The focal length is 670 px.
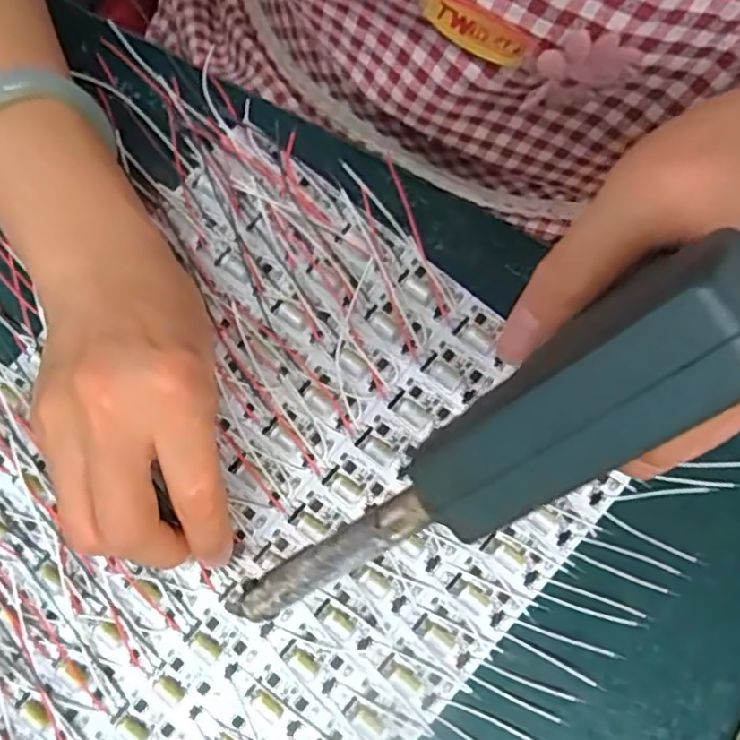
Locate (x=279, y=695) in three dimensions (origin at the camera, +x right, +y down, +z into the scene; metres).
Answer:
(-0.038, 0.136, 0.256)

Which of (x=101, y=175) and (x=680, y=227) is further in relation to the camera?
(x=101, y=175)

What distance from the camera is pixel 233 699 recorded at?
25.4cm

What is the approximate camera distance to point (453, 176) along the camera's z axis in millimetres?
391

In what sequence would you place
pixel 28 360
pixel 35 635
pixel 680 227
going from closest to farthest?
1. pixel 680 227
2. pixel 35 635
3. pixel 28 360

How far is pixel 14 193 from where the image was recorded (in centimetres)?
27.3

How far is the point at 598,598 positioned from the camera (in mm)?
274

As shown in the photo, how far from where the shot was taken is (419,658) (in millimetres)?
264

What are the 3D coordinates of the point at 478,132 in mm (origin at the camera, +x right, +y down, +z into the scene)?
(43, -96, 314)

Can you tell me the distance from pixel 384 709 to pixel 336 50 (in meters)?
0.28

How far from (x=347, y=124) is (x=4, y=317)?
20.7 centimetres

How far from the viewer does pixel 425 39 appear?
0.28m

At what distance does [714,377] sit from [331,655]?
188 millimetres

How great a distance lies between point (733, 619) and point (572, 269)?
178 millimetres

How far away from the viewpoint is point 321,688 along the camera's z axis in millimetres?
257

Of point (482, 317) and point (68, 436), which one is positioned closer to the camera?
point (68, 436)

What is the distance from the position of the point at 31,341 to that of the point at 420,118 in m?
0.20

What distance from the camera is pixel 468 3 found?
25.1cm

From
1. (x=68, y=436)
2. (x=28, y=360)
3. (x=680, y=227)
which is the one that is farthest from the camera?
(x=28, y=360)

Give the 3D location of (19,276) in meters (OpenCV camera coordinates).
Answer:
(-0.163, -0.041, 0.309)

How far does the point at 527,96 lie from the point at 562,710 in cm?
24.0

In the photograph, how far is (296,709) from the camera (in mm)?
254

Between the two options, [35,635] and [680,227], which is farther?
[35,635]
